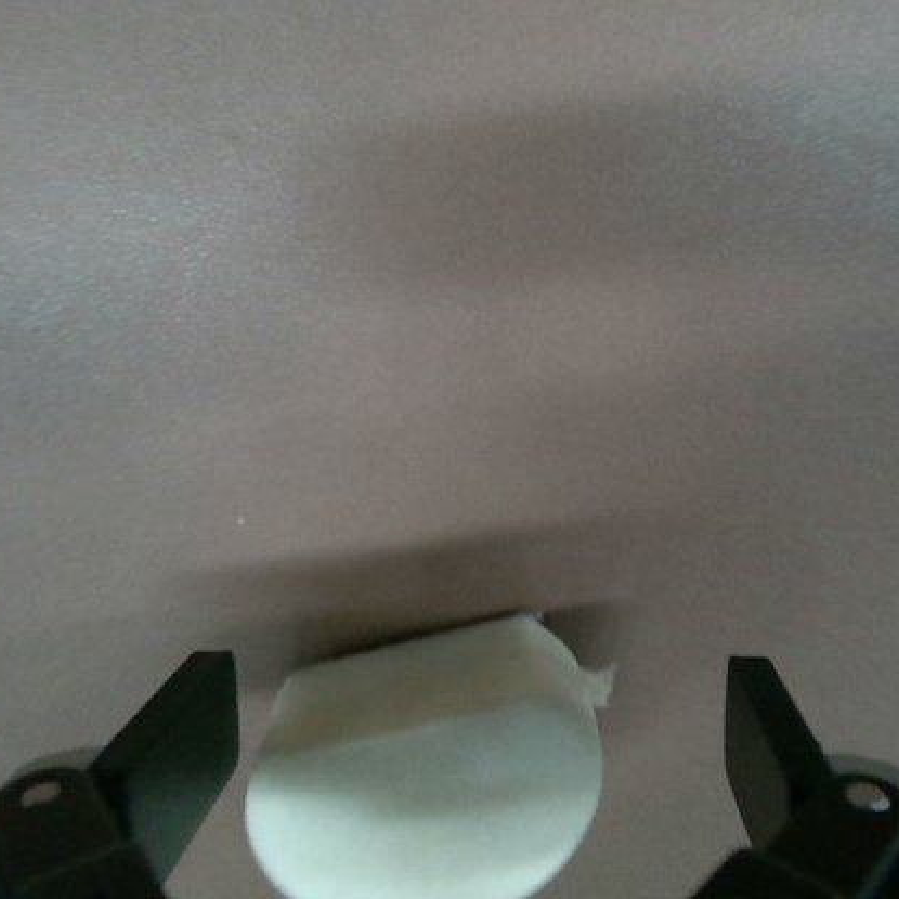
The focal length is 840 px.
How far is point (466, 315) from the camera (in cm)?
16.5
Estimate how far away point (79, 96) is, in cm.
15.1
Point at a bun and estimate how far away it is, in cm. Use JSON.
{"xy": [430, 780], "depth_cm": 14.3}
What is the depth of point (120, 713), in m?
0.176
